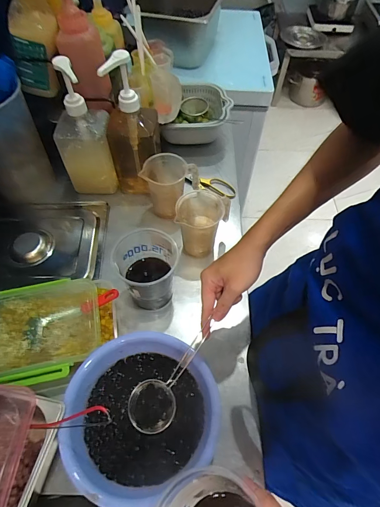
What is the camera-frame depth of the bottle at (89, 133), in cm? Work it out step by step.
Opposite edges: (67, 57), (86, 193)
Physical span across the line of sight ≈ 30.5 cm
Apparent span = √((86 − 67)² + (193 − 57)²) = 137 px
Focal length ≈ 310 px
Distance = focal length × physical span ÷ apparent span = 310 × 30.5 ÷ 137 = 69.0 cm
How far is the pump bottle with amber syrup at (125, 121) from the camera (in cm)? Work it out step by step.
Opposite edges: (120, 50), (142, 194)
Physical span across the line of sight ≈ 32.3 cm
Apparent span = √((142 − 120)² + (194 − 50)²) = 146 px
Distance = focal length × physical span ÷ apparent span = 310 × 32.3 ÷ 146 = 68.6 cm
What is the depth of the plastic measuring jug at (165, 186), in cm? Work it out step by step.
Opposite edges: (168, 153), (168, 219)
Physical span across the line of sight ≈ 15.1 cm
Apparent span = 219 − 153 = 66 px
Distance = focal length × physical span ÷ apparent span = 310 × 15.1 ÷ 66 = 70.9 cm
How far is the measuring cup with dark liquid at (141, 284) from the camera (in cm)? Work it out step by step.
Opposite edges: (146, 228), (146, 310)
Physical span across the line of sight ≈ 15.7 cm
Apparent span = 310 − 228 = 82 px
Distance = focal length × physical span ÷ apparent span = 310 × 15.7 ÷ 82 = 59.4 cm
